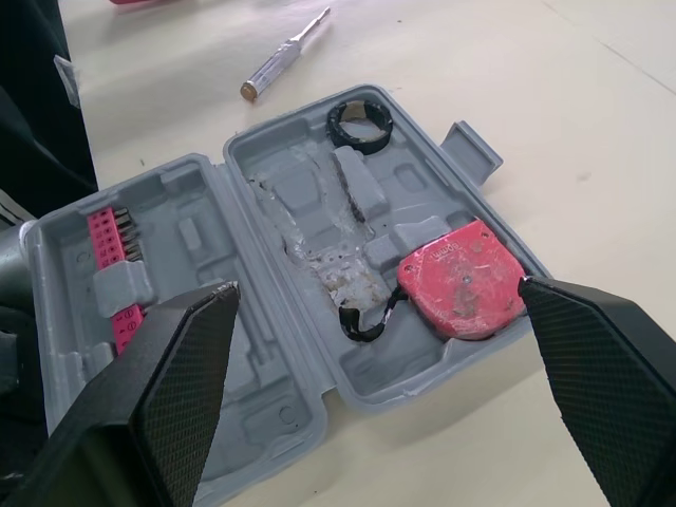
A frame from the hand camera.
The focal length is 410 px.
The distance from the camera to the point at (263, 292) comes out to 22.2 centimeters.
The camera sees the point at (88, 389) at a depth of 6.1 centimeters.
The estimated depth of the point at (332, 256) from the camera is 24.3 centimeters.
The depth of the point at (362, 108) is 29.4 centimeters.
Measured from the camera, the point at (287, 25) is 38.6 centimeters away.
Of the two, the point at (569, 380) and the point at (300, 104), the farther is the point at (300, 104).
